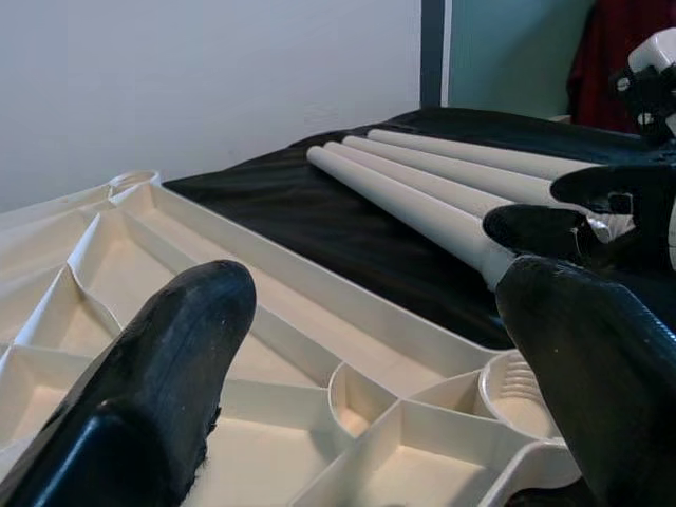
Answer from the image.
The point at (206, 221) — depth? Measure in m. A rough figure will do. Leave out the unit. -> 0.39
Of the point at (340, 321) and the point at (349, 187), which one is farther from the camera? -> point at (349, 187)
The point at (425, 388) or the point at (173, 228): which one is farther away from the camera? -> point at (173, 228)
